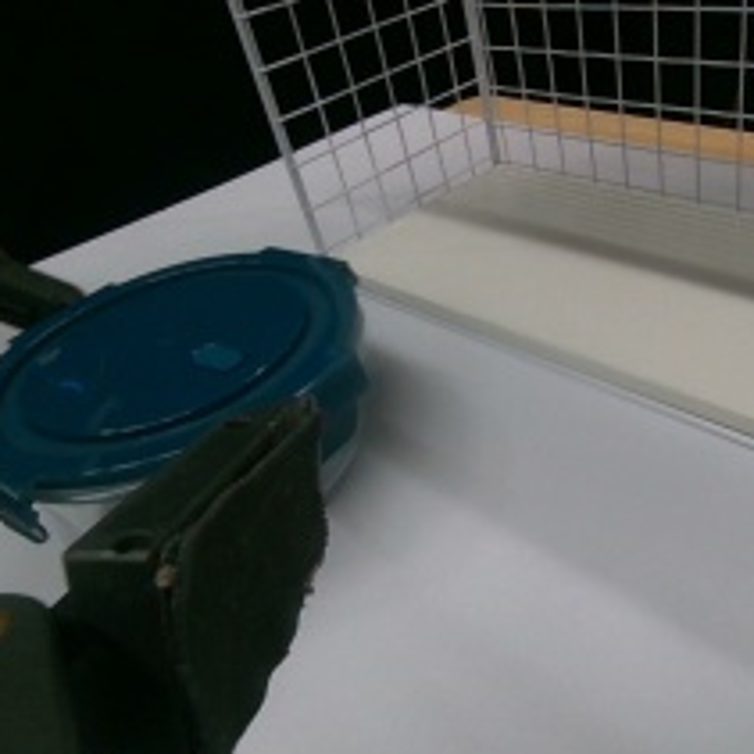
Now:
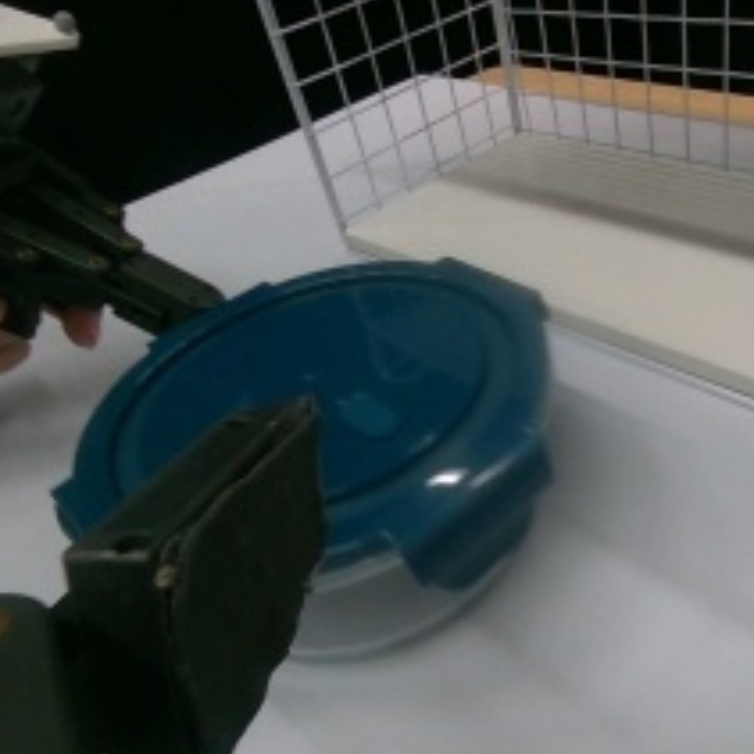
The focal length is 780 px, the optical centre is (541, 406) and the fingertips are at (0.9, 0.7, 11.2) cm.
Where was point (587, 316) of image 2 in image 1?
[564, 346]
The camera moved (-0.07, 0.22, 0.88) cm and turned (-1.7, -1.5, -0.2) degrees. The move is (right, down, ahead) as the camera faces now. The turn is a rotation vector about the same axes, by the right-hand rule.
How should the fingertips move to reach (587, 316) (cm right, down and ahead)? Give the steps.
Same point in image 1: (564, 346)
Lens distortion: small
With the camera's turn undone = (564, 346) rotated by (1.7, 1.5, 0.2) degrees = (585, 323)
Disparity in y = 323 - 316 = 7 px, too small to triangulate
Depth by eye: about 34.7 cm
Right of the camera = (x - centre x) * depth / focal length = (587 - 541) * 34.7 / 780 = 2.0 cm
Down from the camera = (y - centre y) * depth / focal length = (316 - 406) * 34.7 / 780 = -4.0 cm
From the fingertips = (right, down, depth) - fingertips = (2.0, -4.0, 34.7) - (0.9, 0.7, 11.2) = (1.1, -4.7, 23.5) cm
If I closed now, would that point be between the fingertips? no
